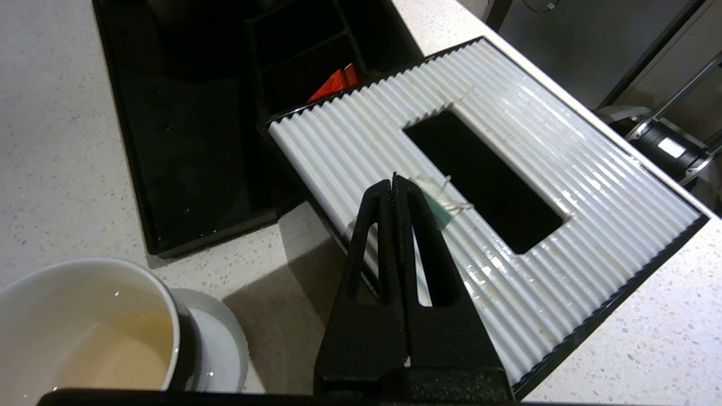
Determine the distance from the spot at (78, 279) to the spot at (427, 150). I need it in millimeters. ~173 millimeters
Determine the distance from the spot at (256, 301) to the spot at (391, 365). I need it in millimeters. ~213 millimeters
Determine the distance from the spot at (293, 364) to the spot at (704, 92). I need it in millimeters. ~1356 millimeters
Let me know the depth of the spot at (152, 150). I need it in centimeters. ~31.3 centimeters
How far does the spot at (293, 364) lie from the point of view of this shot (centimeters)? ~24.0 centimeters
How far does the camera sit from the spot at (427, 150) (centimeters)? ~15.3 centimeters
